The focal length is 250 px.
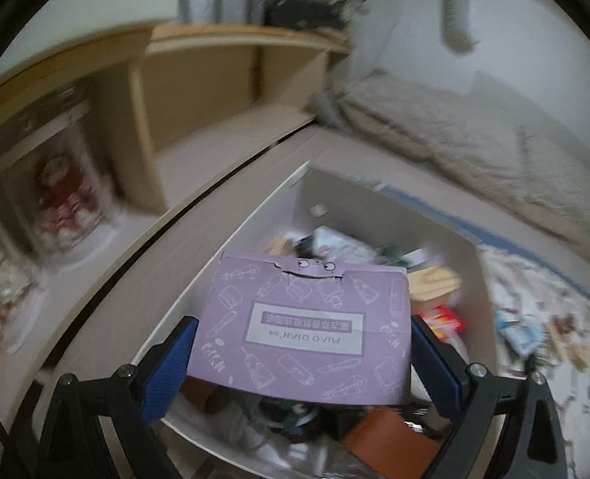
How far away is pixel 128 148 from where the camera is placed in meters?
0.279

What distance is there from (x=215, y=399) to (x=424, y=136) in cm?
80.8

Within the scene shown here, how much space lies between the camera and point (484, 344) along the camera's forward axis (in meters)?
0.176

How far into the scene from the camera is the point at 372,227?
326mm

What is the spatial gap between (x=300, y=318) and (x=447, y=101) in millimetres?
990

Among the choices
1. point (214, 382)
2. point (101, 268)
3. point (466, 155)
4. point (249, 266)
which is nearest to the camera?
point (214, 382)

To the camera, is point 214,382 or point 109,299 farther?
point 109,299

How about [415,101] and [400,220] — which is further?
[415,101]

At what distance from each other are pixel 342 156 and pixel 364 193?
1.198 ft

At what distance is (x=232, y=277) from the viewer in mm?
114

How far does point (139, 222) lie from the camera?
34.1 cm

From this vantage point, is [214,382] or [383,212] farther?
[383,212]

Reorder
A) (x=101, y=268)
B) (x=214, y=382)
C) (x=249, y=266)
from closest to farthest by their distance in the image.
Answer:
(x=214, y=382), (x=249, y=266), (x=101, y=268)

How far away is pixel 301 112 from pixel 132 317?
0.822 metres

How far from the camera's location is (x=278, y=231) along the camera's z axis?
12.35 inches

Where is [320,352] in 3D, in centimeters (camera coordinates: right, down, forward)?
(1.0, 4.6, 9.2)

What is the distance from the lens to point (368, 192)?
0.986ft

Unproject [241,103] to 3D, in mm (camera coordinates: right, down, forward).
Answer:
(-195, -493, 782)

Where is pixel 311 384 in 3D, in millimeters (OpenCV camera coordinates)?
(6, 56, 84)

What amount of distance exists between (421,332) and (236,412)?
0.158 meters

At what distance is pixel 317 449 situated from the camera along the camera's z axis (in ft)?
0.470

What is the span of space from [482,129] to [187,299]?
37.29 inches

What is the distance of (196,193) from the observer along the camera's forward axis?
414mm
